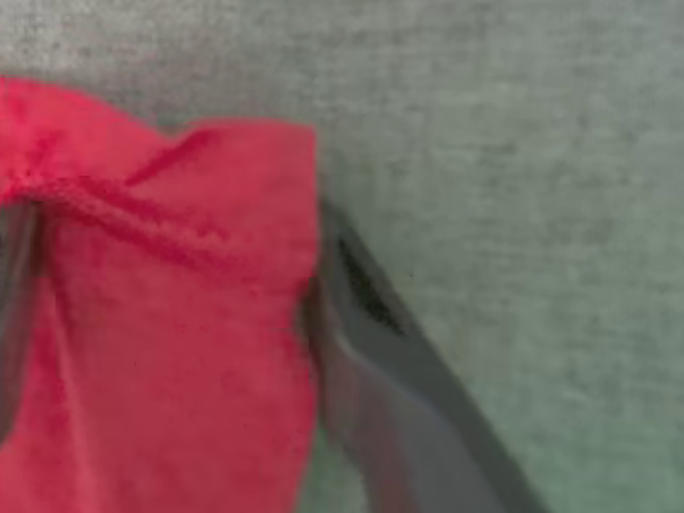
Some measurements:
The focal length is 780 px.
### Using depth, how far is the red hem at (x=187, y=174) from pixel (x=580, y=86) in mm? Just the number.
45

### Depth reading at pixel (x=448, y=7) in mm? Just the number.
91

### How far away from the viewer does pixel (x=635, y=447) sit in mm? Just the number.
103

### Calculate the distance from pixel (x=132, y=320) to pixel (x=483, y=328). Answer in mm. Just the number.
42

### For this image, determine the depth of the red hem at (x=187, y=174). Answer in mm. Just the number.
90

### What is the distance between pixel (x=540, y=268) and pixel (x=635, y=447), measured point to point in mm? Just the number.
24

